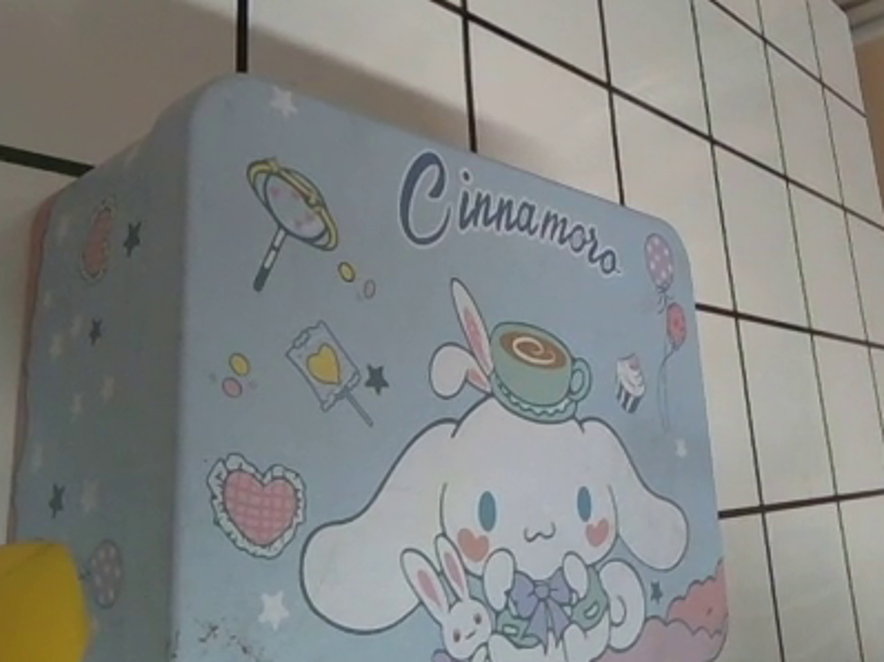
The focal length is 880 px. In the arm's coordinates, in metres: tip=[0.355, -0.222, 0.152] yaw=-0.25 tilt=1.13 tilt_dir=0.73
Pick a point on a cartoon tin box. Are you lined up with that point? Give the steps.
Cartoon tin box: at (363, 447)
Spot straight below the gripper: (177, 593)
Error right in the picture ≈ 0.033 m
Error up in the picture ≈ 0.027 m
Picture right, in the arm's axes = (cos(yaw), sin(yaw)) = (cos(-0.25), sin(-0.25)) = (0.969, -0.247)
Picture up, in the arm's axes = (-sin(yaw), cos(yaw)) = (0.247, 0.969)
Move = error right * picture right + error up * picture up = 0.033 * (0.969, -0.247) + 0.027 * (0.247, 0.969) = (0.039, 0.018) m
New position = tip + move = (0.355, -0.222) + (0.039, 0.018) = (0.394, -0.204) m
Length of the move = sqrt(0.039^2 + 0.018^2) = 0.043 m
Lined up (within 0.02 m)? 0.043 >= 0.02, so no
